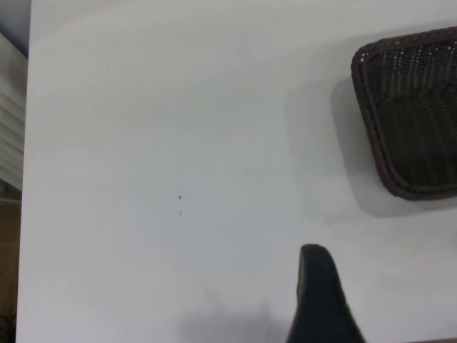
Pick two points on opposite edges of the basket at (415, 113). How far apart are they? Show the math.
Actual span ~ 18.9 cm
Edges: (403, 36), (403, 198)
Span in the image = 198 - 36 = 162 px
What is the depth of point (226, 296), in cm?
53.8
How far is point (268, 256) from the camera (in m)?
0.549
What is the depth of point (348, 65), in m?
0.613
